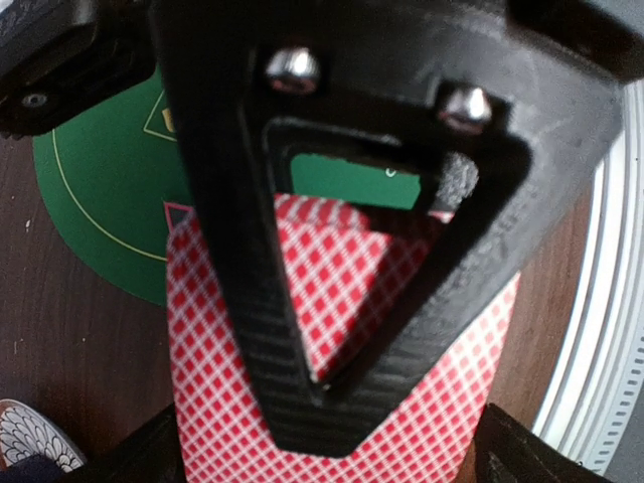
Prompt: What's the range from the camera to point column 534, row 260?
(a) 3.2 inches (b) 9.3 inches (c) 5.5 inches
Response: (b)

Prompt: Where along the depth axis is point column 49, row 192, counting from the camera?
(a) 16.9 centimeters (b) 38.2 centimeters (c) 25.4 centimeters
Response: (c)

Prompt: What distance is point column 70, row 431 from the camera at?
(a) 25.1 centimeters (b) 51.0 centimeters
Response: (a)

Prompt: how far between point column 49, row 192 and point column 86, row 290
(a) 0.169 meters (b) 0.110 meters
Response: (b)

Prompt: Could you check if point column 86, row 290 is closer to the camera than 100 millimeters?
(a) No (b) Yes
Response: (a)

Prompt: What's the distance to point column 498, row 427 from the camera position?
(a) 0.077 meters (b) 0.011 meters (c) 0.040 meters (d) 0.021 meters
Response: (a)

